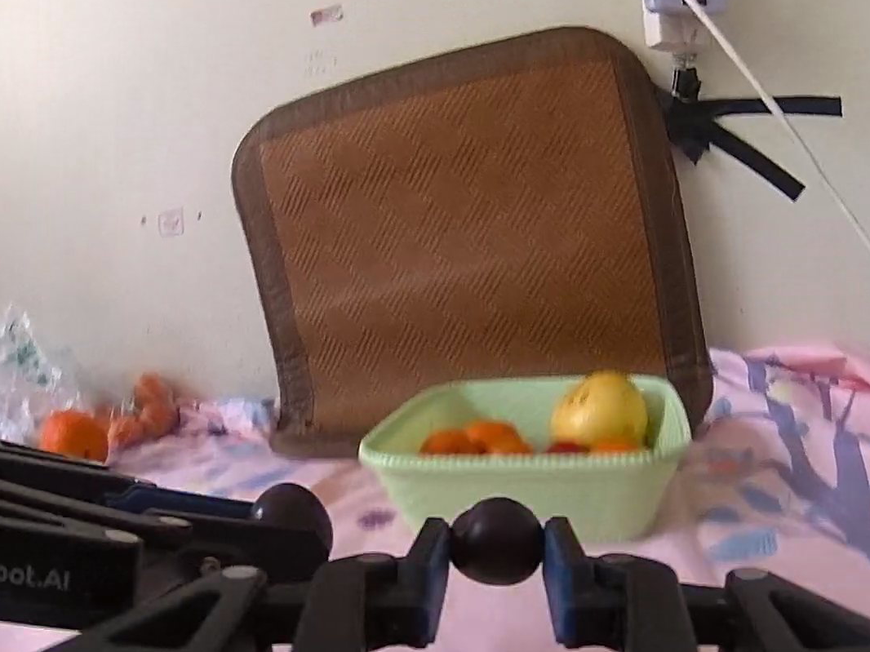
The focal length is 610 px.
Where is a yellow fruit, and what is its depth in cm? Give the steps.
Pixel: (604, 407)
Endpoints: (554, 410), (646, 410)
Size in the image = 646 - 554 = 92 px
Physical size: about 5.9 cm
Depth = focal length * physical size / size in the image = 610 * 5.9 / 92 = 39.1 cm
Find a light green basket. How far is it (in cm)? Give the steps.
Pixel: (609, 496)
Endpoints: (362, 462), (680, 459)
Size in the image = sqrt((680 - 362)^2 + (462 - 459)^2) = 318 px
Physical size: about 15.6 cm
Depth = focal length * physical size / size in the image = 610 * 15.6 / 318 = 29.9 cm
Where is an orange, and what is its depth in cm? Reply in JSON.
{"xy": [73, 433], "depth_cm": 43.1}
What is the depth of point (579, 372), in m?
0.506
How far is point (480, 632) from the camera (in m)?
0.238
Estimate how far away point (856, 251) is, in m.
0.465
